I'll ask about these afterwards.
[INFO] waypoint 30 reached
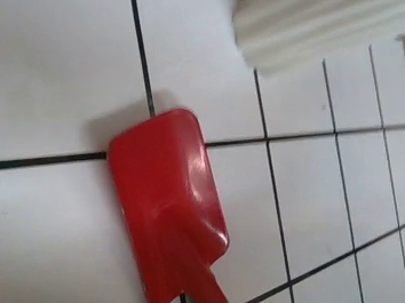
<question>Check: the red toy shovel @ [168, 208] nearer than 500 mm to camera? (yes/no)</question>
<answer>yes</answer>
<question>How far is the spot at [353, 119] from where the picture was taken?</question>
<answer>Around 418 mm.</answer>
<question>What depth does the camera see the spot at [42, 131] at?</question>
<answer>About 194 mm.</answer>
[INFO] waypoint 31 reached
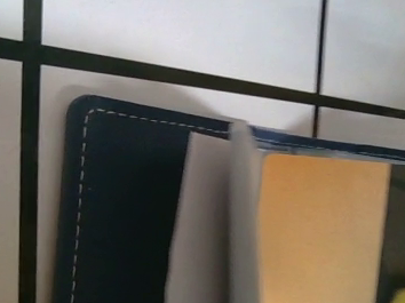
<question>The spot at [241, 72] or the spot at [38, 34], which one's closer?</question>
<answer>The spot at [38, 34] is closer.</answer>
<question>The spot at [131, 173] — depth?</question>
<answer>Estimated at 105 mm.</answer>
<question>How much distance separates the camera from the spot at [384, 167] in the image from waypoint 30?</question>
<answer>Close to 455 mm.</answer>
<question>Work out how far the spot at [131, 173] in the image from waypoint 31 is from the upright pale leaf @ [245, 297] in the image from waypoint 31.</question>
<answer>~43 mm</answer>
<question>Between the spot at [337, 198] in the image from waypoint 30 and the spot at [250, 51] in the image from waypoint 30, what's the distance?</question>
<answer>About 149 mm apart.</answer>
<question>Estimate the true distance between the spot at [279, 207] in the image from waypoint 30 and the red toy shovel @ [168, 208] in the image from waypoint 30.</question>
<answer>Around 113 mm.</answer>
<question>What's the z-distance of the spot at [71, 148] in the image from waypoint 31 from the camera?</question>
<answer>About 95 mm.</answer>
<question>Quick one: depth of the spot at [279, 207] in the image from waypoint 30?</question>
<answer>Approximately 314 mm.</answer>
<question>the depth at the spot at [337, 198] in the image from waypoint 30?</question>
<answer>377 mm or so.</answer>
